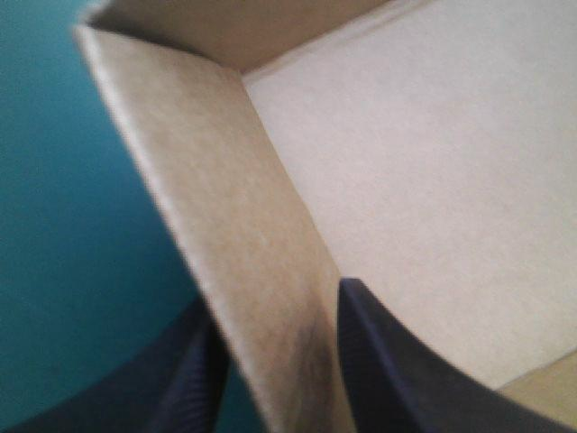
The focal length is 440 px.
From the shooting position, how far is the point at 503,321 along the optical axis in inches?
7.43

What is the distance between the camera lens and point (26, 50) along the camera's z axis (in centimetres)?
17.0

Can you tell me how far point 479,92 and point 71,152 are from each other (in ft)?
0.53

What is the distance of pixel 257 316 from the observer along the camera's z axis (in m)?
0.09

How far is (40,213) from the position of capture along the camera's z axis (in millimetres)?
172

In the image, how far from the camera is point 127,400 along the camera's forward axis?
0.07m

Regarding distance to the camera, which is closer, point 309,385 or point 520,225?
point 309,385

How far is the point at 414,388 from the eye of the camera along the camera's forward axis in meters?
0.07

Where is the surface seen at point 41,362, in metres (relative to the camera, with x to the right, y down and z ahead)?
(-0.094, 0.065, 0.175)

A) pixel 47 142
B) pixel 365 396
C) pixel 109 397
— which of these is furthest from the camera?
pixel 47 142

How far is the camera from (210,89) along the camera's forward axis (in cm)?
12.9

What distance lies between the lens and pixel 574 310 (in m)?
0.19

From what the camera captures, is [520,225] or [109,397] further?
[520,225]

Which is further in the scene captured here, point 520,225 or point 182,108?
point 520,225

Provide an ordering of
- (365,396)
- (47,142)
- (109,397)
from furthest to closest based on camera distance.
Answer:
(47,142) → (365,396) → (109,397)

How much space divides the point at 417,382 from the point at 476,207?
0.425 ft

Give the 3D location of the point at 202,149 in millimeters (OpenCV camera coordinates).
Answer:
(-19, -10, 104)

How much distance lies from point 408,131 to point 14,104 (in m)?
0.15

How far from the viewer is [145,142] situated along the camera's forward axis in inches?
3.20

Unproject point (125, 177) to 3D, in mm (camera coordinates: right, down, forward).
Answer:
(-61, -7, 173)

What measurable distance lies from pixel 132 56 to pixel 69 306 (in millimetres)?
121

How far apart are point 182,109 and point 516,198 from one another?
0.481 ft

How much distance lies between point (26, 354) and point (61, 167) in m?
0.07
